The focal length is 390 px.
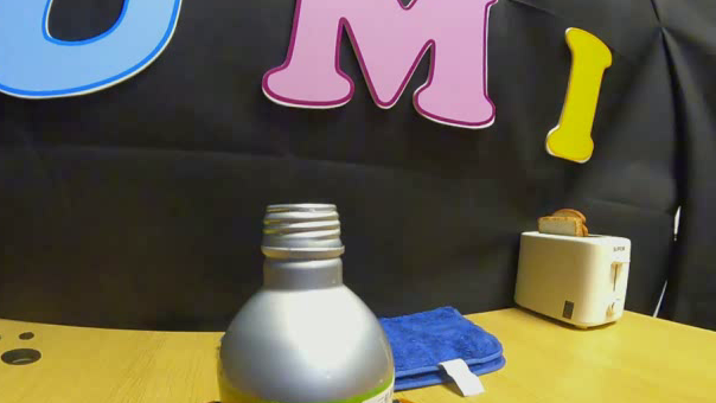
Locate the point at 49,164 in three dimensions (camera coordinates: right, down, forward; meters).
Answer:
(-0.418, -0.071, 0.399)

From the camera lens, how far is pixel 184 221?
18.20 inches

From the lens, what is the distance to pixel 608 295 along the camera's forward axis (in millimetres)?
469

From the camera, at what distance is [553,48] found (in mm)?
581

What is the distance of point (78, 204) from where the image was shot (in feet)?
1.38

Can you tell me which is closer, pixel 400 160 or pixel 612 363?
pixel 612 363

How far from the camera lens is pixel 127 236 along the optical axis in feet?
1.45

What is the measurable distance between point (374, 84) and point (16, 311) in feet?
2.20

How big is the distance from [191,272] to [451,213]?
0.38 meters

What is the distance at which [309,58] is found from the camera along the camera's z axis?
1.591ft

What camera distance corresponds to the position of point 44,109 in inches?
15.10

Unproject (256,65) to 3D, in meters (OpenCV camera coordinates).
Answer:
(-0.128, -0.205, 0.465)

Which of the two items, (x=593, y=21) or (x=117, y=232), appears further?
(x=593, y=21)

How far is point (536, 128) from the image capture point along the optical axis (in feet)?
1.93

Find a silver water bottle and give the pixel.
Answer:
(306, 357)

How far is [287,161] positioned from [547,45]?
51.8 cm

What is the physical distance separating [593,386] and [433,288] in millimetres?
310
